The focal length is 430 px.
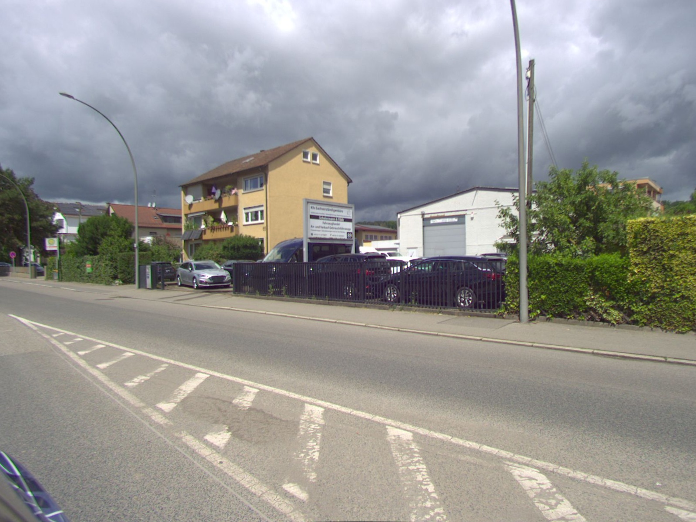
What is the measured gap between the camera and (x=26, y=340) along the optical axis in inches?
337

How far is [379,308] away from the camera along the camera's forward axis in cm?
1295

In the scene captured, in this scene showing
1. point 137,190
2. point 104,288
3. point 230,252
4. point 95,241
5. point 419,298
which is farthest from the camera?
point 230,252

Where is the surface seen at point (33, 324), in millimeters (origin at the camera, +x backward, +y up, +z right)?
(-10789, -1503, -7611)

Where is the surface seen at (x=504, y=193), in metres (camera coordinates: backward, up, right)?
(-31.52, 4.80, 11.51)

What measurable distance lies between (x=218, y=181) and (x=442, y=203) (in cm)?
2143

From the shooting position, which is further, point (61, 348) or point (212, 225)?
point (212, 225)

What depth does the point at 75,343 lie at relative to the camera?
8186mm

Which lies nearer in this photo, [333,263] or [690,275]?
[690,275]

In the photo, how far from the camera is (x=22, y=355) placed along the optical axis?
23.5 feet

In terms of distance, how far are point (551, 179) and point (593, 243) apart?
2091 mm

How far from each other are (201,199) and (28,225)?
2179 centimetres

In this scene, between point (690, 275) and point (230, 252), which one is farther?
point (230, 252)

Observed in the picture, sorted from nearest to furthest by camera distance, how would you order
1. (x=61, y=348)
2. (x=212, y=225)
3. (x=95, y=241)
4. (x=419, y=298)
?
(x=61, y=348)
(x=419, y=298)
(x=95, y=241)
(x=212, y=225)

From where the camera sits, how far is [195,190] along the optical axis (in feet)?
147

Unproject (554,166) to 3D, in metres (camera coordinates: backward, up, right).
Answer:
(-10.02, 2.15, 4.85)

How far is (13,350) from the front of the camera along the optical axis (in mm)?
7606

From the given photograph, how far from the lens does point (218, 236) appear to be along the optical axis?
1620 inches

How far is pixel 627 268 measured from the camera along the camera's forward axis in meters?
8.65

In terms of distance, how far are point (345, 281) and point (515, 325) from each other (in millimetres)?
5829

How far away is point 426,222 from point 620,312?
1090 inches

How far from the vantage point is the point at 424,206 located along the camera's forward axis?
3626 cm

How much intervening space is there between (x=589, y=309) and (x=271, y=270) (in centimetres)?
1106
